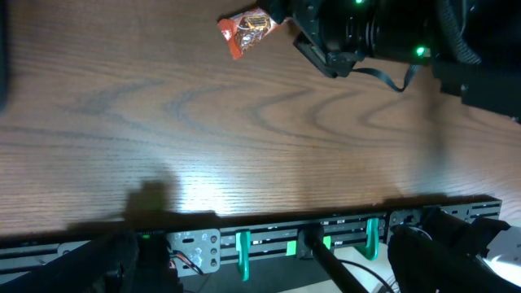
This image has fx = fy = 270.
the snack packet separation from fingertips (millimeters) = 318
